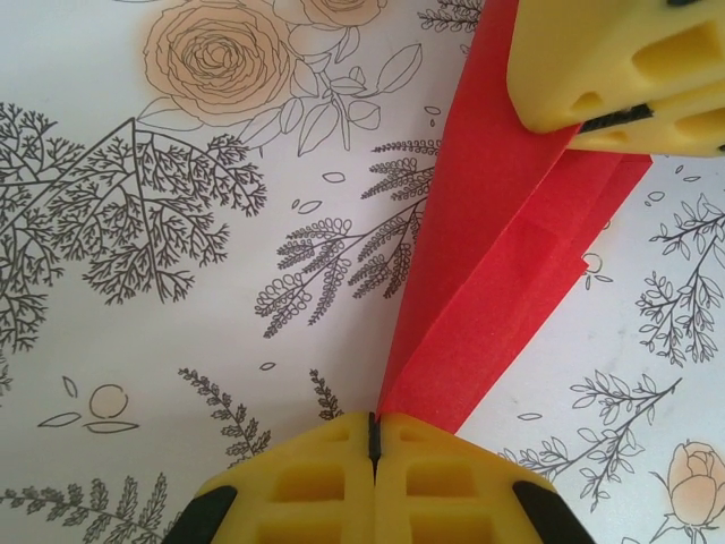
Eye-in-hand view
please estimate depth for the folded bright red paper sheet seen at 499,261
Answer in inches.
Answer:
4.3 in
Determine whether the point at 99,321 is located at a distance greater than 7 in from the camera.
Answer:
No
Assess if the point at 391,470 is at a larger distance from the camera than the point at 190,296.
Answer:
No
Depth check: which is nearer the camera, the point at 108,319 or the point at 681,221?
Answer:
The point at 108,319
How far away from the viewer does the point at 517,408 sit (inches)?
Answer:
4.1 in
Estimate the real-world distance between the point at 391,470 and the point at 681,221. Answer in inches.
Answer:
4.4 in
From the camera, how far is the point at 399,251 (inches)?
Answer:
4.3 in
